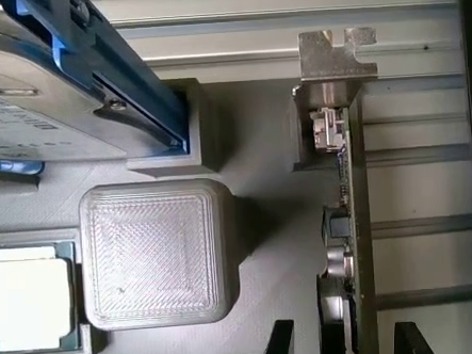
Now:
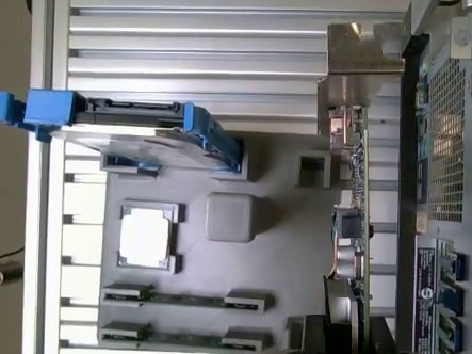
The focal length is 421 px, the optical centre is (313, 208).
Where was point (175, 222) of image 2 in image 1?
[79, 261]
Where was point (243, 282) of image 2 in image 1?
[222, 347]
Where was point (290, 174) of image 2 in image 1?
[282, 146]
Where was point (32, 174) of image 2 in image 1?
out of view
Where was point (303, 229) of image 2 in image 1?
[315, 245]
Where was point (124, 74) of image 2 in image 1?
out of view
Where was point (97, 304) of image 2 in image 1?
out of view
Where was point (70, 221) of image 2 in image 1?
out of view
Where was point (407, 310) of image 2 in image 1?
out of view
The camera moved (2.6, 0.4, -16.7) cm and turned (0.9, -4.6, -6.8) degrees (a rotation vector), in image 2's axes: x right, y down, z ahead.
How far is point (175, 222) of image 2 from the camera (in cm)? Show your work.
Match in image 1: (79, 261)
Lens distortion: small
Without the rotation = (79, 261) rotated by (-0.9, 4.6, 6.8) degrees = (116, 240)
Parallax in x = 116 - 175 = -59 px
Pixels from centre = 116 - 313 = -197 px
Depth = (focal length · move right - pixels from centre · move ahead) / parallax = (421 · 2.6 - (-197) · (-16.7)) / (-59) = (1094.6 - 3289.9) / (-59) = -2195.3 / (-59) = 37.2 cm
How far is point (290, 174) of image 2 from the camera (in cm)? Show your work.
Match in image 1: (282, 146)
Lens distortion: small
Without the rotation = (282, 146) rotated by (-0.9, 4.6, 6.8) degrees = (323, 152)
Parallax in x = 323 - 290 = 33 px
Pixels from centre = 323 - 313 = 10 px
Depth = (focal length · move right - pixels from centre · move ahead) / parallax = (421 · 2.6 - 10 · (-16.7)) / 33 = (1094.6 - (-167)) / 33 = 1261.6 / 33 = 38.2 cm
